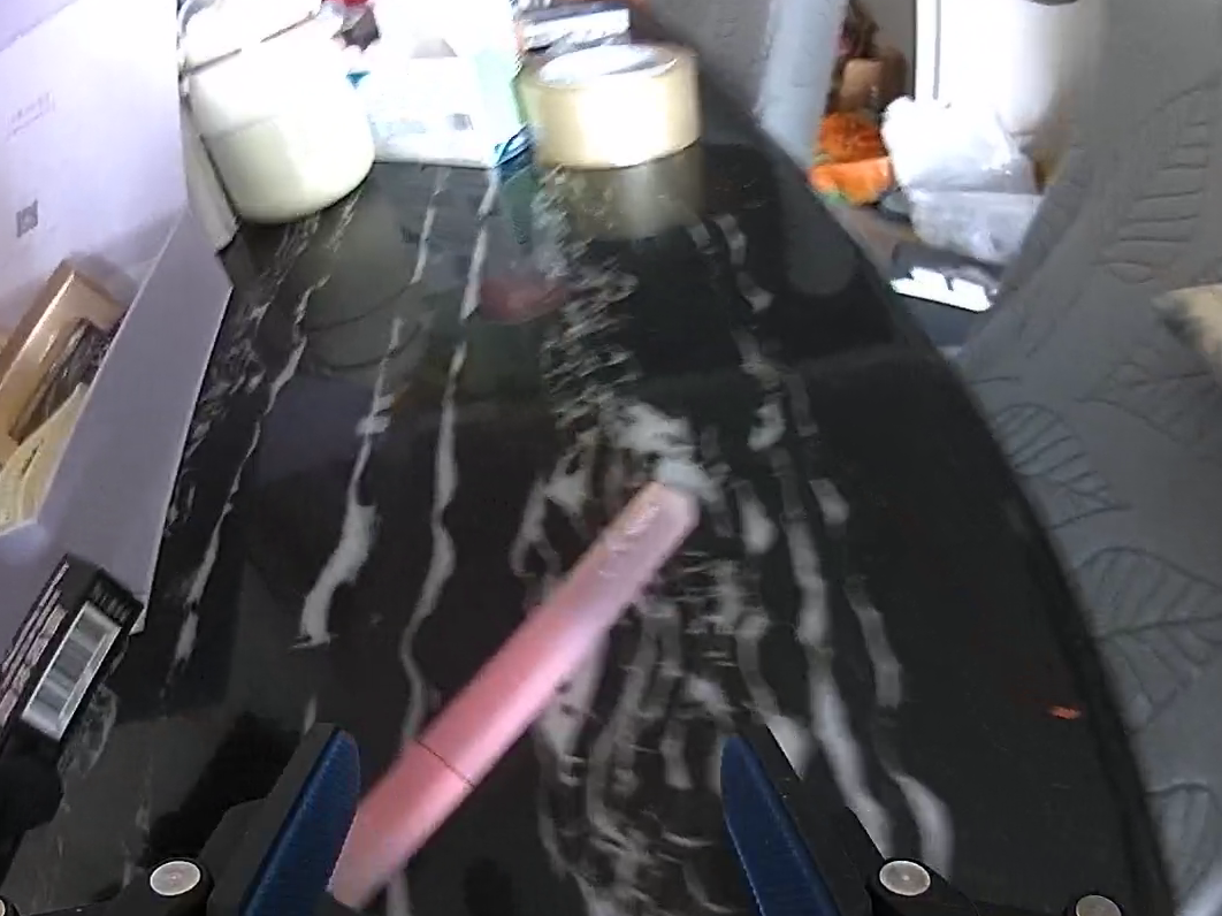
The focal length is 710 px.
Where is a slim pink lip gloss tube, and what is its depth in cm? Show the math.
Location: (474, 730)
Edges: (482, 670), (536, 717)
Apparent span = sqrt((536 - 482)**2 + (717 - 670)**2) = 72 px
Physical span ~ 1.7 cm
Distance = focal length * physical span / apparent span = 710 * 1.7 / 72 = 16.8 cm
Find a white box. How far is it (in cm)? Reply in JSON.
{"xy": [52, 76], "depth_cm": 29.3}
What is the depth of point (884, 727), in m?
0.15
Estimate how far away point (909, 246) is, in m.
1.27
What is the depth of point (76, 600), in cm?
14.3
